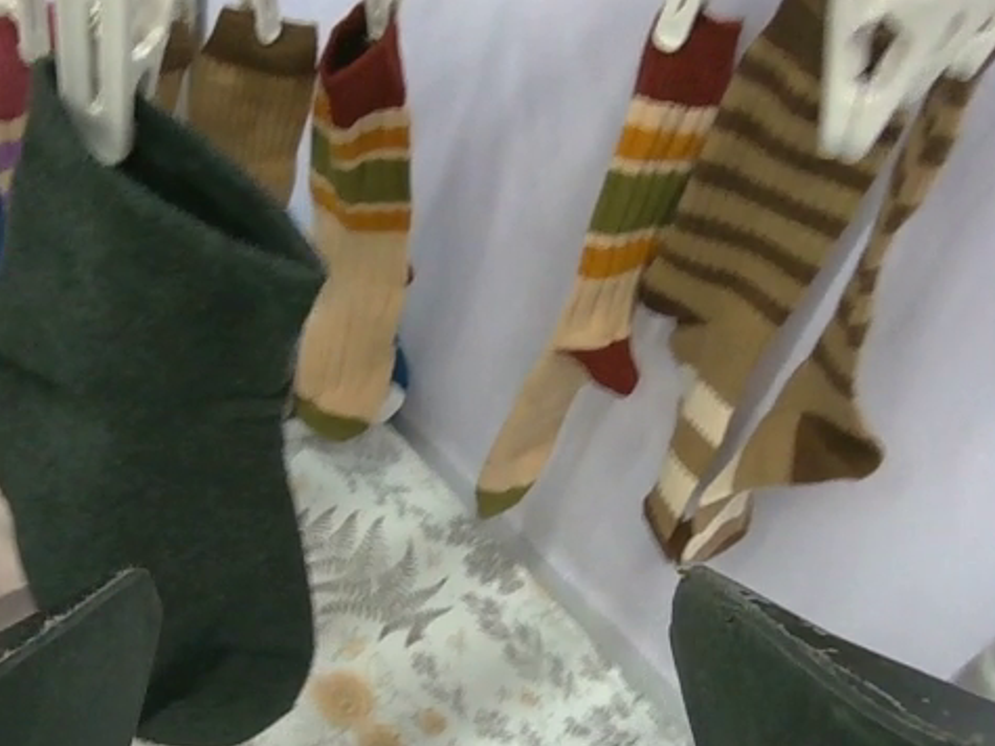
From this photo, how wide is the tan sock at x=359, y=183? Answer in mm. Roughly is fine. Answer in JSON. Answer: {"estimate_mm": 61}
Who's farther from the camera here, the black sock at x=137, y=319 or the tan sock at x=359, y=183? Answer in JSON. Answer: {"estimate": "tan sock"}
